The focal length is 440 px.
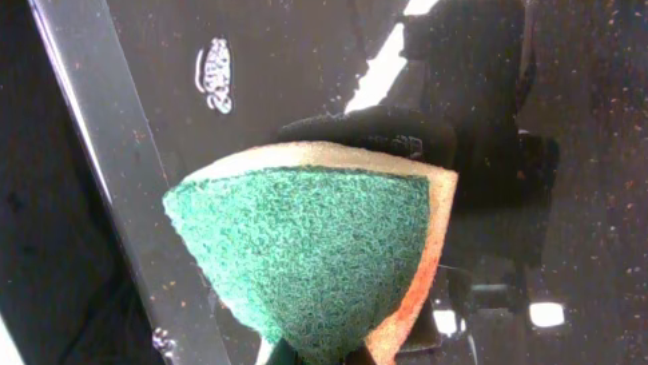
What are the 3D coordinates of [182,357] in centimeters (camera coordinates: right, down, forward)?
(-5.3, 6.5, 15.8)

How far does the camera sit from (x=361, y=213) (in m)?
0.081

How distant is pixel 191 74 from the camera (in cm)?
12.5

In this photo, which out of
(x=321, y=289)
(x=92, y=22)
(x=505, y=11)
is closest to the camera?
(x=321, y=289)

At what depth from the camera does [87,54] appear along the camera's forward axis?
13.1 cm

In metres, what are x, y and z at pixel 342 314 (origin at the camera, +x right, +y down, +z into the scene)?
(0.003, 0.024, 0.079)

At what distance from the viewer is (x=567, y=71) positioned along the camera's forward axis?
100 mm

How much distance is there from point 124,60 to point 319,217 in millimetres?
87

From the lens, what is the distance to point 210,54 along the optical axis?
0.122m

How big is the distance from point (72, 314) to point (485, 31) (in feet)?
0.477

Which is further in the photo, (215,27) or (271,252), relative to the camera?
(215,27)

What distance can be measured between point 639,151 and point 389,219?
65mm

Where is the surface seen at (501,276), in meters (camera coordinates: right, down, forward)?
(0.048, 0.026, 0.118)

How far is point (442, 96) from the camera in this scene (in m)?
0.108

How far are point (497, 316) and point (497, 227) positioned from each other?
27 millimetres

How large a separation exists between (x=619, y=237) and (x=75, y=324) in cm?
15.9

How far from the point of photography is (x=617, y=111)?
9.9 cm

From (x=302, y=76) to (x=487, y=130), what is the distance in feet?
0.161

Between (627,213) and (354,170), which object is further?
(627,213)

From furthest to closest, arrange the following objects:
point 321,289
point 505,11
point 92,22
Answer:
point 92,22, point 505,11, point 321,289

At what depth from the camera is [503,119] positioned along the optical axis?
4.18 inches

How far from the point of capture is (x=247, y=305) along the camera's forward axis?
0.271 ft
